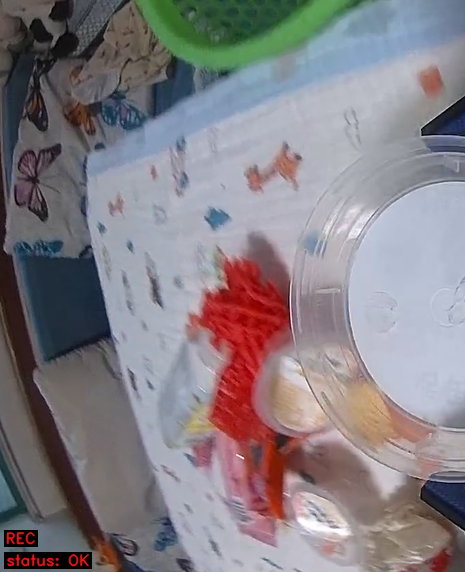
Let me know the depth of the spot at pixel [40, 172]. 1077 mm
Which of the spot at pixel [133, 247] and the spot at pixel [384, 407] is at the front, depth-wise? the spot at pixel [384, 407]
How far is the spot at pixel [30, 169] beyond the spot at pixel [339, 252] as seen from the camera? 955 mm
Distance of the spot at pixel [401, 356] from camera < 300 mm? yes
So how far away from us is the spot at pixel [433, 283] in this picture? 103 mm
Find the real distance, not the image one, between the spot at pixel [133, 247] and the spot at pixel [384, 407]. 397 mm
